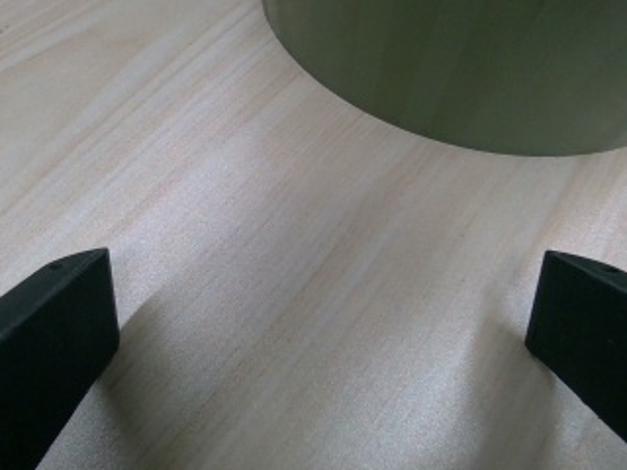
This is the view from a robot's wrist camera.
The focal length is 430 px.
Checking: how far is the surface at column 475, row 69 from my camera right now? Tell me briefly. -> About 10.4 cm from the camera.
Checking: how far is the surface at column 520, row 128 from my camera right now? Tell me briefly. -> About 11.7 cm from the camera.
Checking: how far is the surface at column 500, row 212 from my camera right now? Tell me briefly. -> About 11.8 cm from the camera.
Checking: how far is the surface at column 175, row 61 from my camera right now? Tell me briefly. -> About 13.5 cm from the camera.
Checking: how far is the surface at column 612, row 161 from my camera right now? Tell me briefly. -> About 12.9 cm from the camera.
Checking: how far is the surface at column 412, row 261 from my camera right now? Tell me briefly. -> About 11.0 cm from the camera.
